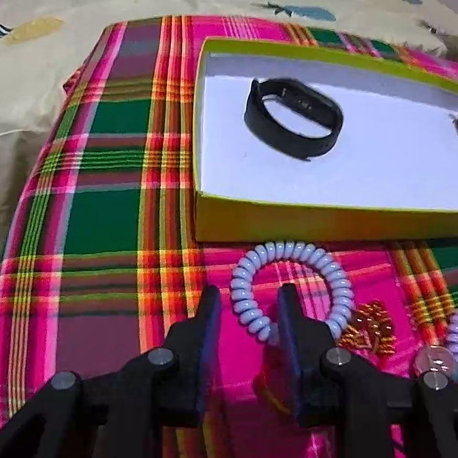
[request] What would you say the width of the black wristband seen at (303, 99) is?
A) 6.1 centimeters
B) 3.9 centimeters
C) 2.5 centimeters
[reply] A)
